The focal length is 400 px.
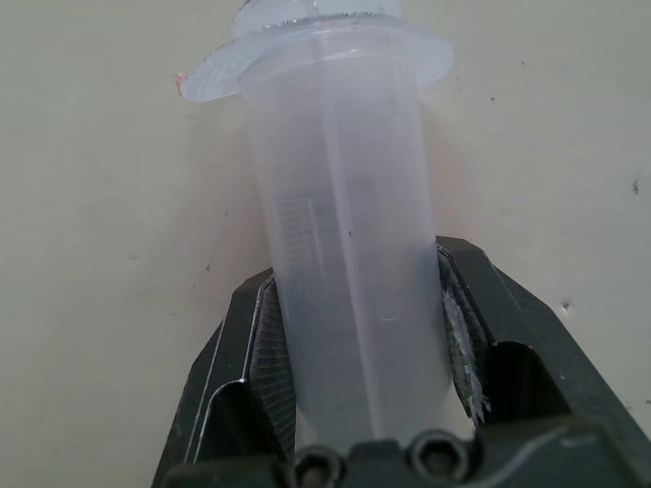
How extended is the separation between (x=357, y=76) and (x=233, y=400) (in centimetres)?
6.2

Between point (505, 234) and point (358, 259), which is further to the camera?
point (505, 234)

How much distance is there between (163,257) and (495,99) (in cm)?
9.9

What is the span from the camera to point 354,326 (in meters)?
0.08

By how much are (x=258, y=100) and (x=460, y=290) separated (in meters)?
0.05

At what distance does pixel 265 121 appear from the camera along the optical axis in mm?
81

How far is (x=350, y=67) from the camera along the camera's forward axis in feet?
0.25

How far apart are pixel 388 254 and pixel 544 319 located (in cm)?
2.8

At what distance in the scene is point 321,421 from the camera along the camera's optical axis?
8.1 centimetres

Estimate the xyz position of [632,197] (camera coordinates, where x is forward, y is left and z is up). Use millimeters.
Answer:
(105, -82, 12)

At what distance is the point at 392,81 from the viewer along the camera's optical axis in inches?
3.10

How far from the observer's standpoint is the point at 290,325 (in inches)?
3.21

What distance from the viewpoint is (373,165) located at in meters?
0.08

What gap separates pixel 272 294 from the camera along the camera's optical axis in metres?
0.09

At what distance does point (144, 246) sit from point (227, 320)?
0.05 m

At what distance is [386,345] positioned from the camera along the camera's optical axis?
76mm

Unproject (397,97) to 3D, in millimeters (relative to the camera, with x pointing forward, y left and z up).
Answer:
(79, -15, 29)

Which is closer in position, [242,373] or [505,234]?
[242,373]

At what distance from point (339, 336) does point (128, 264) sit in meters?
0.07

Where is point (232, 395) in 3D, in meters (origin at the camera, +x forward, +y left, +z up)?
(0.064, 0.014, -0.024)

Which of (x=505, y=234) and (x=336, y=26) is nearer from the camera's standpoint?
(x=336, y=26)
